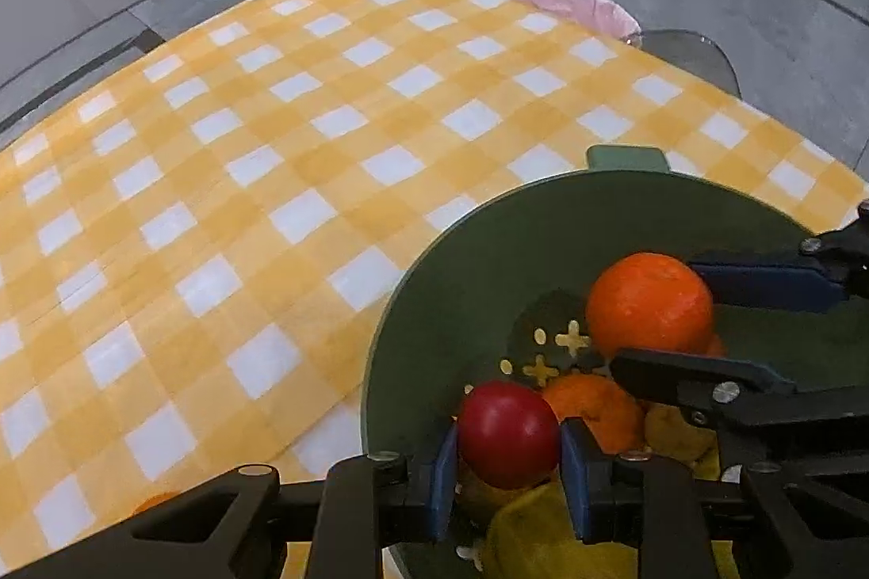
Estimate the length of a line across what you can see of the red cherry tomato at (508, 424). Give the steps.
True size ~ 2.9 cm
Edge pixels: (508, 382), (508, 489)
Apparent size = 489 - 382 = 107 px
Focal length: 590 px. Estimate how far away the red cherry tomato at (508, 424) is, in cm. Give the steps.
Depth = focal length * true size / apparent size = 590 * 2.9 / 107 = 16.0 cm
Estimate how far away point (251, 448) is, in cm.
22.7
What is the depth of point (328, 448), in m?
0.23
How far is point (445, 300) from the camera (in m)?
0.21
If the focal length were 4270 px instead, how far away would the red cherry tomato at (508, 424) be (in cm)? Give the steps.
Depth = focal length * true size / apparent size = 4270 * 2.9 / 107 = 115.7 cm
